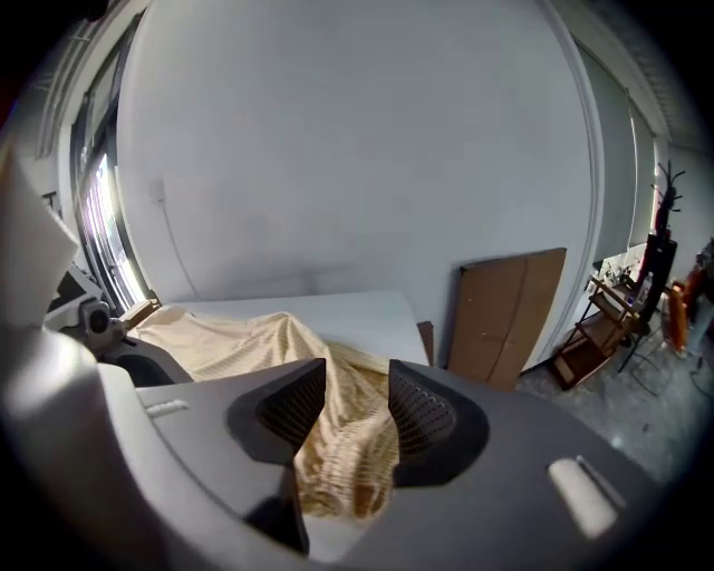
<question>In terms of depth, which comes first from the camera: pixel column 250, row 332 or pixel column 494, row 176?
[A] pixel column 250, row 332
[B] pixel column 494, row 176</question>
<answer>[A] pixel column 250, row 332</answer>
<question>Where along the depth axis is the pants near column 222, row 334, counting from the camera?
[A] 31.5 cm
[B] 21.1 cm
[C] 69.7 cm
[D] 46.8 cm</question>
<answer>[A] 31.5 cm</answer>
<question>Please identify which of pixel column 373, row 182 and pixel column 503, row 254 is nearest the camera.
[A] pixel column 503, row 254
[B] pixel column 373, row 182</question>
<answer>[B] pixel column 373, row 182</answer>
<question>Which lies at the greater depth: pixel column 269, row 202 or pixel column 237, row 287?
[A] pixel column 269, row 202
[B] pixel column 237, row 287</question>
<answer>[B] pixel column 237, row 287</answer>
